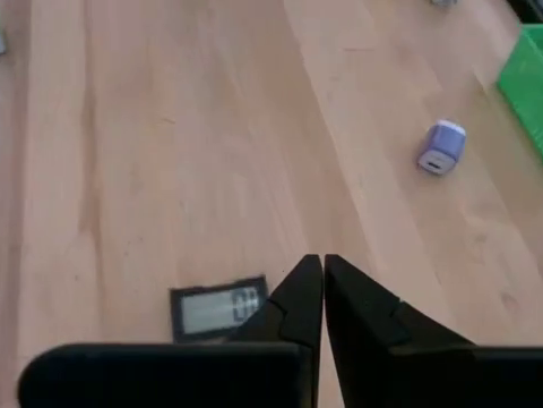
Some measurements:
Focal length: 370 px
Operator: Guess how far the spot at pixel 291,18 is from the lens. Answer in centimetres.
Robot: About 37.4 centimetres from the camera.
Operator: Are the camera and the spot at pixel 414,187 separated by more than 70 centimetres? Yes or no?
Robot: No
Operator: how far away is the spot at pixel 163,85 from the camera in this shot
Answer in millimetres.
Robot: Somewhere near 312 millimetres.
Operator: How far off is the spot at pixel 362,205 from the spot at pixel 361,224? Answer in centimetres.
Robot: Estimated: 1.7 centimetres.
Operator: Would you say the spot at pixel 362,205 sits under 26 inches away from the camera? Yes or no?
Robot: Yes
